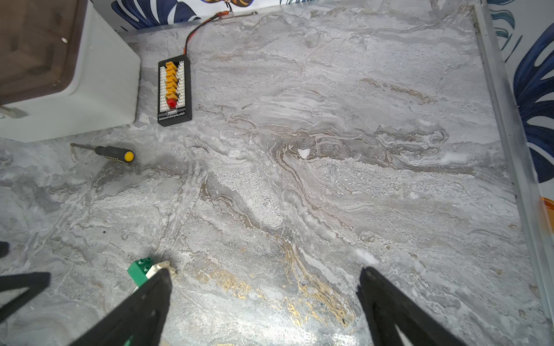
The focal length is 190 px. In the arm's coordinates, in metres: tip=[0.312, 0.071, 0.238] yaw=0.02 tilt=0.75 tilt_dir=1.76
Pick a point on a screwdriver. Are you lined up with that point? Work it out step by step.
Screwdriver: at (118, 154)
Going straight down, the gripper lands at: (291, 244)
Error right in the image ~ -0.336 m
Error up in the image ~ 0.151 m
Image right, in the arm's axes = (cos(yaw), sin(yaw)) = (cos(0.02), sin(0.02)) = (1.000, 0.020)
Image up, in the arm's axes = (-sin(yaw), cos(yaw)) = (-0.020, 1.000)
Move = error right * image right + error up * image up = -0.336 * (1.000, 0.020) + 0.151 * (-0.020, 1.000) = (-0.339, 0.144) m
Target = tip + move = (0.312, 0.071) + (-0.339, 0.144) = (-0.027, 0.215) m
Distance to move = sqrt((-0.339)**2 + 0.144**2) = 0.368 m
Lined up (within 0.02 m)? 0.368 >= 0.02, so no
